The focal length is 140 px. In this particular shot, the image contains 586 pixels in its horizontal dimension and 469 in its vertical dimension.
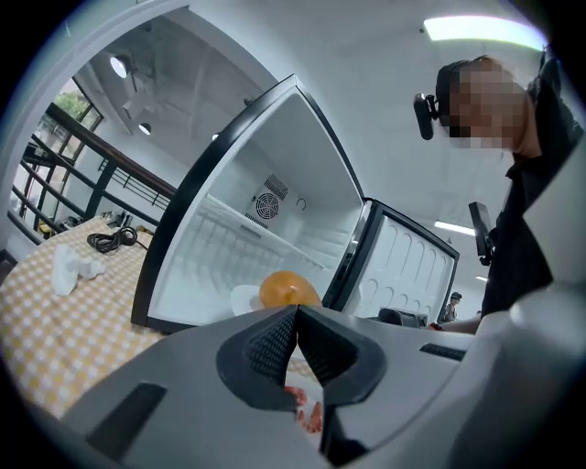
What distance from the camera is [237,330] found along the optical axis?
65 mm

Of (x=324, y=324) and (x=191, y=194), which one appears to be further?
(x=191, y=194)

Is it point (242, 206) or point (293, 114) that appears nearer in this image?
point (293, 114)

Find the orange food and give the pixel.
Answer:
[287,289]

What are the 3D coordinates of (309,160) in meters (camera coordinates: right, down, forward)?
(0.038, -0.198, 0.340)

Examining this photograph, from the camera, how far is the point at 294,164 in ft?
1.228

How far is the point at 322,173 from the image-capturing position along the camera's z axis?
1.208 feet

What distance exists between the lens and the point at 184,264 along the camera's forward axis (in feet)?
0.954

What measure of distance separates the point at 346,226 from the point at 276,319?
395mm

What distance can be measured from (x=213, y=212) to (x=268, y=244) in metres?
0.209

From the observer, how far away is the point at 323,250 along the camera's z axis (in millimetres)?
441

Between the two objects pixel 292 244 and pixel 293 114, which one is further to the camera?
pixel 292 244

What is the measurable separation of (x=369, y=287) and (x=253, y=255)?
0.371 m

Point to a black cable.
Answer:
(113, 241)

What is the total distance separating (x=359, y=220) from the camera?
411 mm

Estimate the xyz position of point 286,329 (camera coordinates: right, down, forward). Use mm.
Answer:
(-6, 67, 88)

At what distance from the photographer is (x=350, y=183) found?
1.178ft

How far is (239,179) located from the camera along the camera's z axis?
1.153ft

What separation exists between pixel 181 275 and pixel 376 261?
19.58 inches
